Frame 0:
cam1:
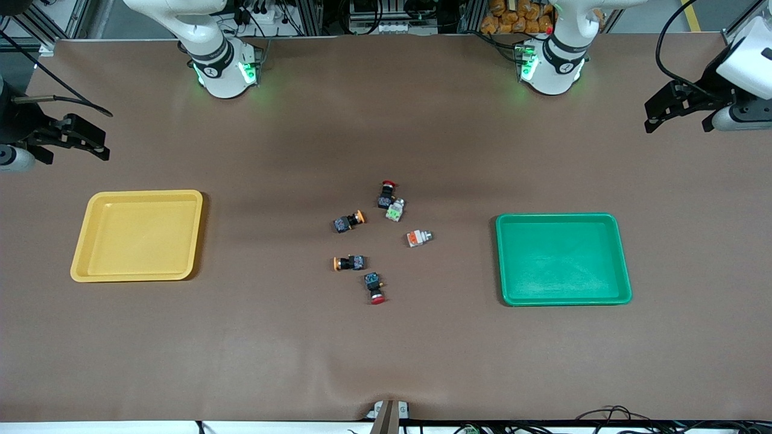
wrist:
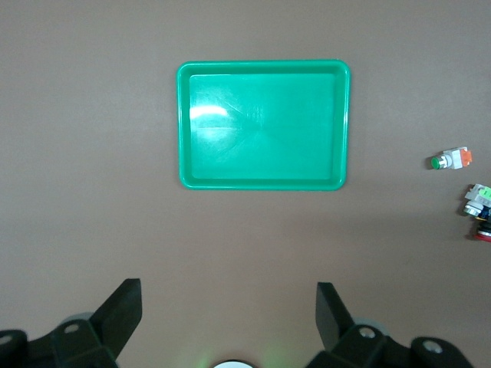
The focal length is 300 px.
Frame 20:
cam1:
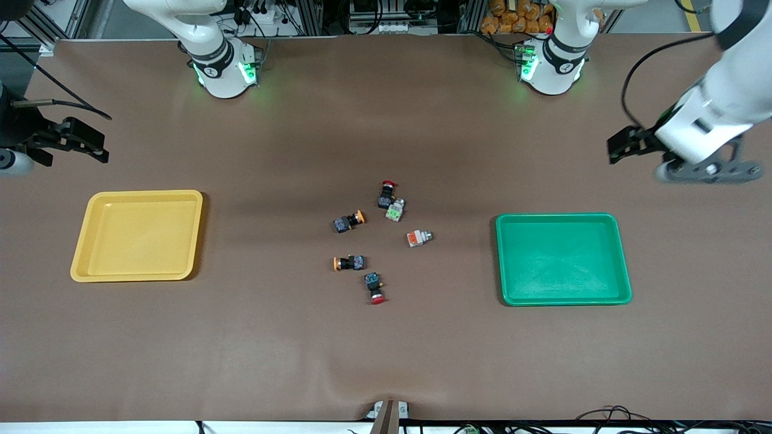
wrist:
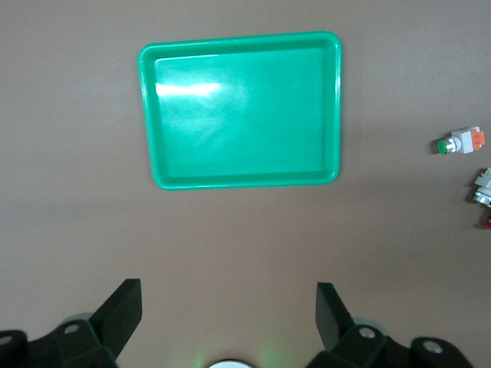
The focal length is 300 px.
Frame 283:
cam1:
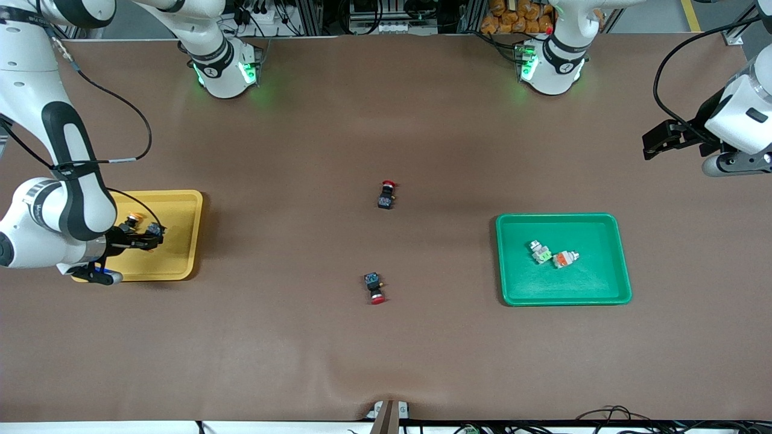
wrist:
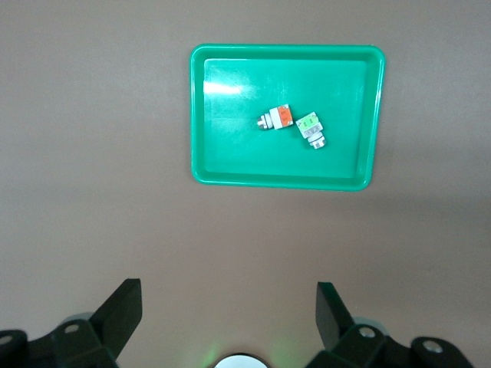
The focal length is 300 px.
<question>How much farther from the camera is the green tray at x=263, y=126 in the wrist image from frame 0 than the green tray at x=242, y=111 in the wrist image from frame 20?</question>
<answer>0.08 m</answer>
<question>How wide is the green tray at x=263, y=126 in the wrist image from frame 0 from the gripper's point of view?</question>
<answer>0.34 m</answer>
